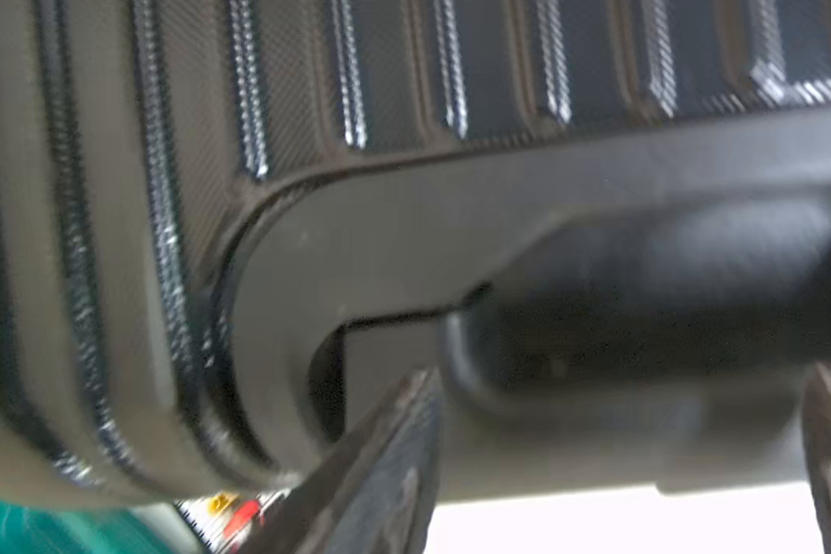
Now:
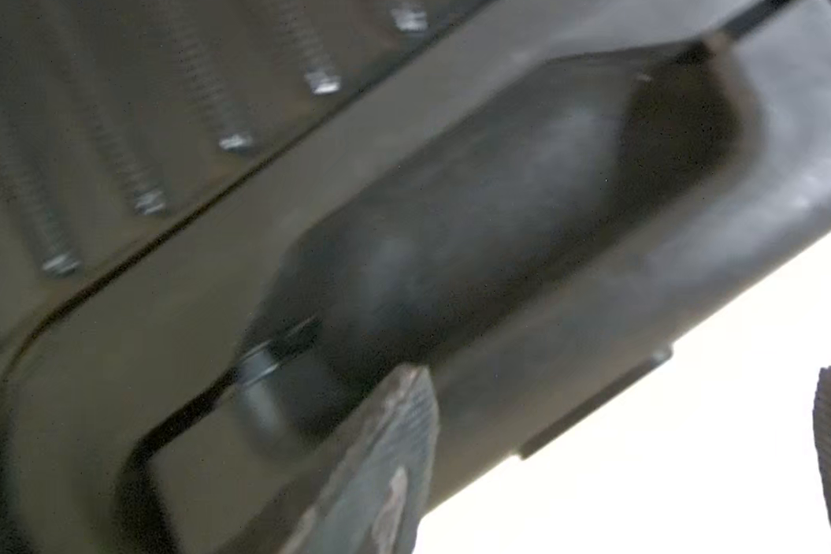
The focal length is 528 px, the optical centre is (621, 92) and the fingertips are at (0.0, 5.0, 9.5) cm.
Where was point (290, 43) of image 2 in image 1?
[649, 46]
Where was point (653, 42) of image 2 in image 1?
out of view
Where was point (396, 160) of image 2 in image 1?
[686, 198]
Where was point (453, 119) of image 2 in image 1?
[753, 186]
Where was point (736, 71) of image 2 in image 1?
out of view
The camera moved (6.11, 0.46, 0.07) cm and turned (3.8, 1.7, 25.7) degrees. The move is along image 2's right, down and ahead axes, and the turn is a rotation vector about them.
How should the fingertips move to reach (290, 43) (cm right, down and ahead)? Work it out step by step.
In image 1: (649, 46)
Lens distortion: small
Corrected for the turn = (649, 46) rotated by (-3.8, -1.7, -25.7) degrees = (619, 76)
Parallax in x = 619 - 290 = 329 px
Pixels from centre = 619 - 621 = -2 px
Depth = (focal length × move right - pixels from centre × move ahead) / parallax = (528 × 6.11 - (-2) × 0.07) / 329 = (3226.08 - (-0.14)) / 329 = 3226.22 / 329 = 9.8 cm
Right of the camera = (x - centre x) × depth / focal length = (290 - 621) × 9.8 / 528 = -6.1 cm
Down from the camera = (y - centre y) × depth / focal length = (43 - 92) × 9.8 / 528 = -0.9 cm
Offset = (right, down, depth) - fingertips = (-6.1, -0.9, 9.8) - (0.0, 5.0, 9.5) = (-6.1, -5.9, 0.3) cm
Between the fingers? no
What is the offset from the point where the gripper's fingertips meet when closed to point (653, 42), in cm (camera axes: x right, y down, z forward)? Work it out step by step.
In image 1: out of view, so can't triangulate
Estimated depth ≈ 10.1 cm
Right of the camera = (x - centre x) × depth / focal length = (653 - 621) × 10.1 / 528 = 0.6 cm
Down from the camera = (y - centre y) × depth / focal length = (42 - 92) × 10.1 / 528 = -1.0 cm
Offset = (right, down, depth) - fingertips = (0.6, -1.0, 10.1) - (0.0, 5.0, 9.5) = (0.6, -6.0, 0.6) cm
Between the fingers? no
